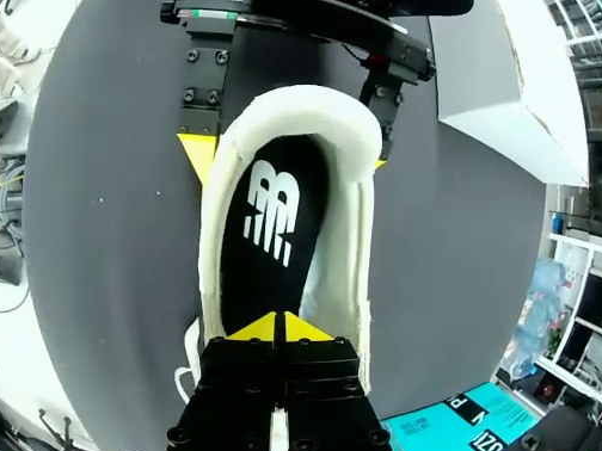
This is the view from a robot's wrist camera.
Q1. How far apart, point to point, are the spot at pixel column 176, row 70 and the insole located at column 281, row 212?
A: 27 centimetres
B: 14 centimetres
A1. B

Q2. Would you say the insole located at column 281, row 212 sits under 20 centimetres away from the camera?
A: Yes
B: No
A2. A

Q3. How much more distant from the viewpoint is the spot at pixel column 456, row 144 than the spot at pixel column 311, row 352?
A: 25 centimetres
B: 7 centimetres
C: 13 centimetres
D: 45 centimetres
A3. C

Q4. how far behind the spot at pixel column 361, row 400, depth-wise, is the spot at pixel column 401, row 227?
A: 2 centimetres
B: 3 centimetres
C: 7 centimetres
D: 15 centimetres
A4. D

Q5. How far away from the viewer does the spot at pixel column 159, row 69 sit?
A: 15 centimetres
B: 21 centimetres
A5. A

